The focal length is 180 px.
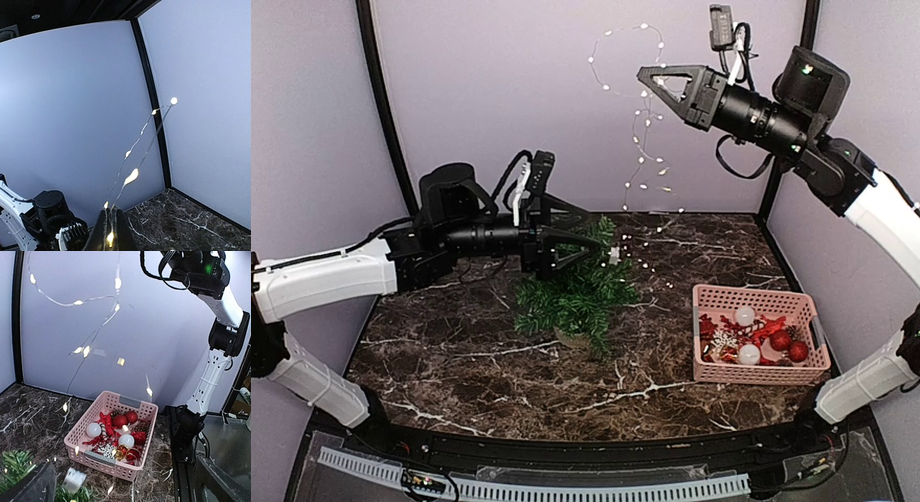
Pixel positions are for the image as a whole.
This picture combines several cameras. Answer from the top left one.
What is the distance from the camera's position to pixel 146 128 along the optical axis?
913 mm

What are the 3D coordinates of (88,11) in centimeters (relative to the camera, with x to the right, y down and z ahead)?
(-69.7, -227.0, 300.5)

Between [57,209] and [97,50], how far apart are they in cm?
68.2

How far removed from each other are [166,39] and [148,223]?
81.6 centimetres

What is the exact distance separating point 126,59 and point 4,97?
0.578 m

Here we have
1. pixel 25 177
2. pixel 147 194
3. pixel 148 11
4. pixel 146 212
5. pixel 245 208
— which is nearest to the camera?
pixel 245 208

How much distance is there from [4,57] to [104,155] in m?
0.623

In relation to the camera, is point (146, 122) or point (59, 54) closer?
point (59, 54)

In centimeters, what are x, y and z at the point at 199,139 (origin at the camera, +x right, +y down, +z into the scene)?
(31.4, 5.8, 72.3)

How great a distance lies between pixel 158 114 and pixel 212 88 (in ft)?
1.214

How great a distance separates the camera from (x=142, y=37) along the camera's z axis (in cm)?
82.7

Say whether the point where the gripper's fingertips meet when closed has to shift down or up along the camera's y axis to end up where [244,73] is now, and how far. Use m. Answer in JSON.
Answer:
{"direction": "up", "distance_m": 0.211}

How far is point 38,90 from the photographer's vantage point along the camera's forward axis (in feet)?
2.167

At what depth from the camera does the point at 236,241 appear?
0.494 m

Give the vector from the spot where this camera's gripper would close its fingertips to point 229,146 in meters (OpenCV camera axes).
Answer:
(0.393, 0.024, 0.490)

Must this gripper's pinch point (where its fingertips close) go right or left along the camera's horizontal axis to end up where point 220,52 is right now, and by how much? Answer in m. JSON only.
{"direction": "right", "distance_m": 0.324}

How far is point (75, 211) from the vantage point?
78.3cm

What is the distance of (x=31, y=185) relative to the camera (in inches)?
26.71

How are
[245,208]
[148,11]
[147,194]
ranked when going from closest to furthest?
[245,208]
[148,11]
[147,194]

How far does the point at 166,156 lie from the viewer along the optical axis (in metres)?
0.964

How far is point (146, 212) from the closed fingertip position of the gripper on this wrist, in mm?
825

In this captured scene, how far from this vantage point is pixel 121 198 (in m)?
0.892

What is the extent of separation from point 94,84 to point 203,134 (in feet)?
1.672

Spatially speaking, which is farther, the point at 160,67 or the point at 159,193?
the point at 159,193

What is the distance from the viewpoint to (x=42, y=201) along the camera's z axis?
28.9 cm

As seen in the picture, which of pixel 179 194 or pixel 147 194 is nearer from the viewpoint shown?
pixel 179 194

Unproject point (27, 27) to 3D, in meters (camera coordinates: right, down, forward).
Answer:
(-1.585, -1.635, 2.359)
